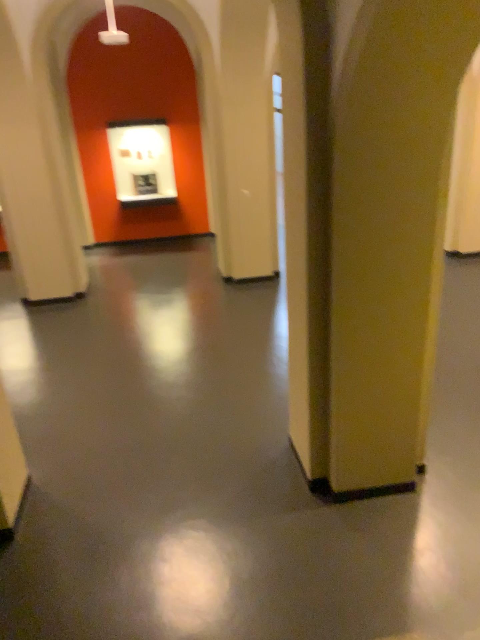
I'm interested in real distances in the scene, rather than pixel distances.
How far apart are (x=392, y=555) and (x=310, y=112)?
2.45 metres

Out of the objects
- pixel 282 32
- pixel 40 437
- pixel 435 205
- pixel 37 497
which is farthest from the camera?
pixel 40 437

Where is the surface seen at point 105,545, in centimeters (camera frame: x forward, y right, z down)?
(321, -80, 139)

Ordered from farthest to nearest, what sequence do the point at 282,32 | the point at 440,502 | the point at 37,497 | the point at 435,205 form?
the point at 37,497 > the point at 440,502 > the point at 435,205 > the point at 282,32

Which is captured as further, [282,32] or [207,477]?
[207,477]

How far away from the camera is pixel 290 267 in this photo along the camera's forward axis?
3.13 m

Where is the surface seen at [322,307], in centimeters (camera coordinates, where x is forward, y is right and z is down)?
(311, 49, -3)

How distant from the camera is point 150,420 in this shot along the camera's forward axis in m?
4.38

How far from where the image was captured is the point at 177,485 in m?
3.65

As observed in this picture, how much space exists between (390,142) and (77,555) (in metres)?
2.88

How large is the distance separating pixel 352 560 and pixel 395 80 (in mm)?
2517

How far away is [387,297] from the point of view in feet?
9.86

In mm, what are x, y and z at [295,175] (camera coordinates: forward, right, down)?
(2896, 304, -748)

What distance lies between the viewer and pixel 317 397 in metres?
3.35

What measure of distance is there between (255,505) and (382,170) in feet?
7.17

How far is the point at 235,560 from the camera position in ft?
10.0

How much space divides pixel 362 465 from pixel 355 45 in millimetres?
2463

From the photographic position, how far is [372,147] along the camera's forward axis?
104 inches

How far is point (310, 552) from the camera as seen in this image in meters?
3.07

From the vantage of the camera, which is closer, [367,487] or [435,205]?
[435,205]

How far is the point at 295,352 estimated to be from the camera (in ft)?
10.9

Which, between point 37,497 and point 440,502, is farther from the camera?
point 37,497

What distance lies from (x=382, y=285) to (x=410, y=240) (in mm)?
292
